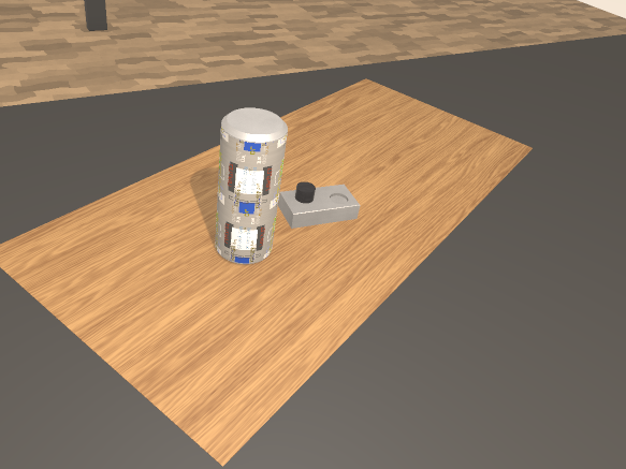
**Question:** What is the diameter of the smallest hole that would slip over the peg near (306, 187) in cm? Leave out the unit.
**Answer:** 2

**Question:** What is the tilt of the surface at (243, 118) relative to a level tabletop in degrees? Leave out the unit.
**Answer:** 0

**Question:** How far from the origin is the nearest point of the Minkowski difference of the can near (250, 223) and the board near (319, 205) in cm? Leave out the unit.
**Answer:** 3

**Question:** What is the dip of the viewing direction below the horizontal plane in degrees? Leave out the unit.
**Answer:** 38

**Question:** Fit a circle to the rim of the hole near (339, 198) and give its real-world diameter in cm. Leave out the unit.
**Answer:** 2

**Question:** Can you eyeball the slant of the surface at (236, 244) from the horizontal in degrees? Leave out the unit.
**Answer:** 90

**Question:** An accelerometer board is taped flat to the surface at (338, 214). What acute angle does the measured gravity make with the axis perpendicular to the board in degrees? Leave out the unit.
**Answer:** 89

